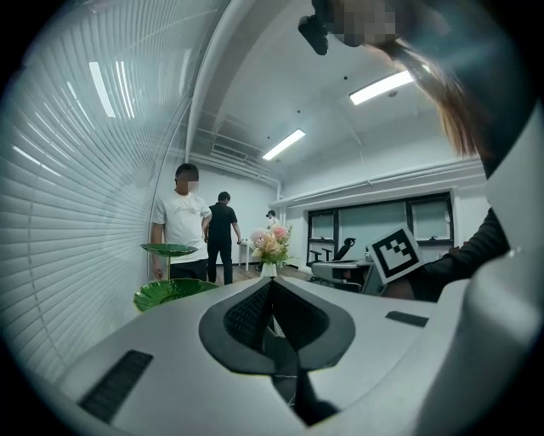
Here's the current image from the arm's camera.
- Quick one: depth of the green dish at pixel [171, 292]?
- 247 millimeters
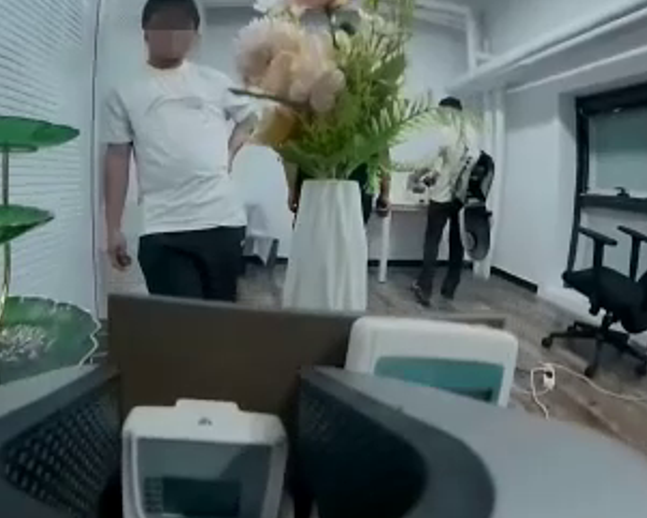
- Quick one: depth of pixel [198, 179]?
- 1008 millimeters
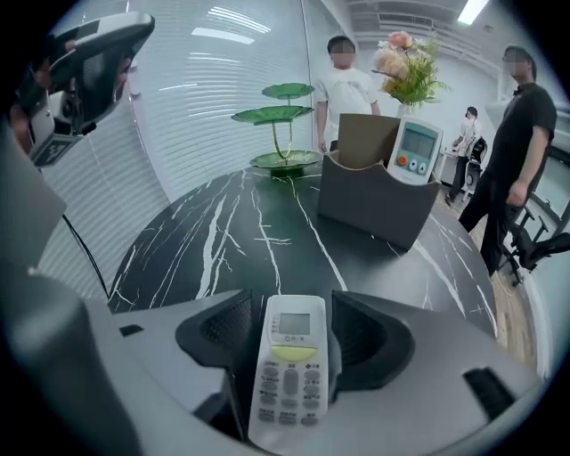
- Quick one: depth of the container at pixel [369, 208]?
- 173 millimeters
